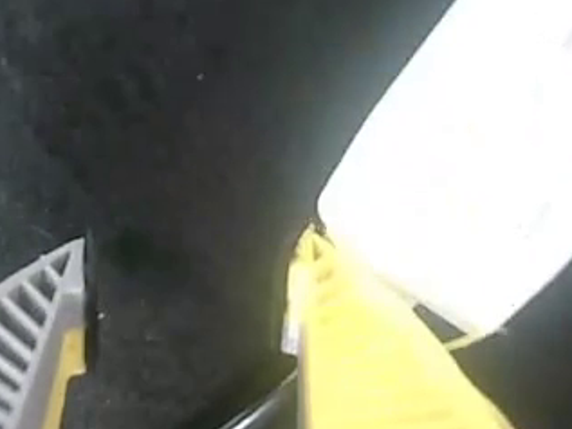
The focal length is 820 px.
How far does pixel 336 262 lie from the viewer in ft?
0.41

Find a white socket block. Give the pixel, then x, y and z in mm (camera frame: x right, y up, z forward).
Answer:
(522, 136), at (32, 11, 116)

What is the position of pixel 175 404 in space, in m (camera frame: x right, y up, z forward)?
(-0.018, -0.031, 0.137)

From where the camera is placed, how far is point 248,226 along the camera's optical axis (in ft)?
0.43

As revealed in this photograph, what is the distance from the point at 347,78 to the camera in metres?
0.13

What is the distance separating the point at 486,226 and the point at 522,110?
0.68 inches

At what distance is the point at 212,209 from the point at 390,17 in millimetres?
40

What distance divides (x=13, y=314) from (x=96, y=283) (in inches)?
0.85

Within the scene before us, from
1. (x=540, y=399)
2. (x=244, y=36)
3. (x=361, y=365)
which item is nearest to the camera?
(x=361, y=365)

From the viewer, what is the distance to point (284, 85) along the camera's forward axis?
4.97 inches

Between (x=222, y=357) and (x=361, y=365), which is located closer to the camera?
(x=361, y=365)

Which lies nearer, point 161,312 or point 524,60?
point 524,60

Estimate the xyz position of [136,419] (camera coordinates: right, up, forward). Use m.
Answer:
(-0.025, -0.034, 0.137)

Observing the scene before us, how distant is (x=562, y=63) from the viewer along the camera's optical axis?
112mm

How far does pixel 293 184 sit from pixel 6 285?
4.7 cm

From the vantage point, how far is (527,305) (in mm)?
142

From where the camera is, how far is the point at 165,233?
130 mm

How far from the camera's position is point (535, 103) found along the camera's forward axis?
11.4cm
